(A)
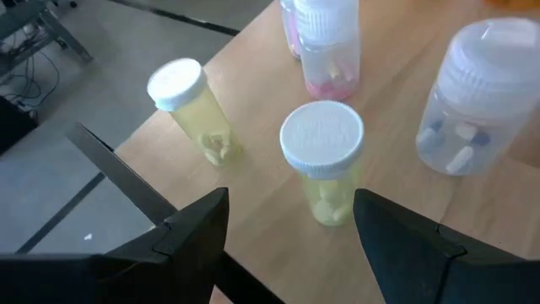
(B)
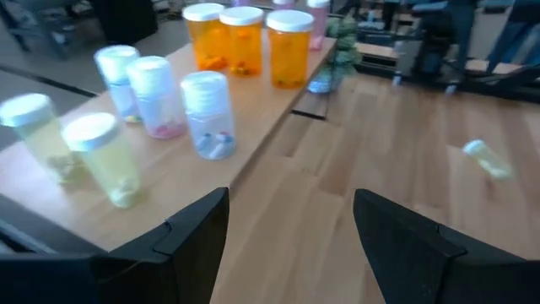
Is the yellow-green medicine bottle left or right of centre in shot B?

left

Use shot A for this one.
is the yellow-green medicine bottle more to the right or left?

left

